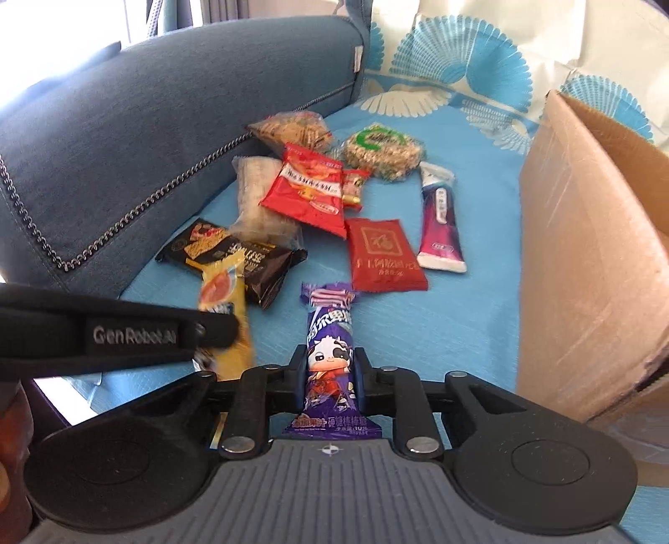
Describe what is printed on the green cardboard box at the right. The cardboard box at the right is brown, not green, and no print is visible on it.
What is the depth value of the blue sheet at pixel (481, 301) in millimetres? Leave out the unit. 210
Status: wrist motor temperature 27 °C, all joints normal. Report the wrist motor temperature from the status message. 27 °C
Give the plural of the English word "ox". Oxen
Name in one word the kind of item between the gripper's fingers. Snack
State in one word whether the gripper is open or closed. Open
